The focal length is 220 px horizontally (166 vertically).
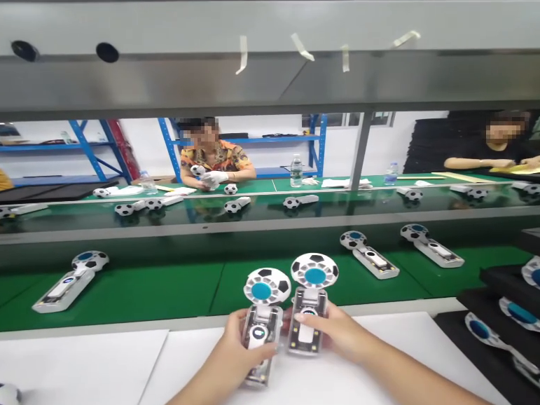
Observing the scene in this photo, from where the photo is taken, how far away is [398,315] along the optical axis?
1.129 feet

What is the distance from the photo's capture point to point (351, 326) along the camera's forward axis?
278mm

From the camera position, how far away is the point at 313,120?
3.398 meters

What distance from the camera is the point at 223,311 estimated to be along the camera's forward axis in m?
0.383

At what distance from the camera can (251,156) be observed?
3.618m

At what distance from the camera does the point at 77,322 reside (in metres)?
0.392

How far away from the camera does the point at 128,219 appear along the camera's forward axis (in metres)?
0.885
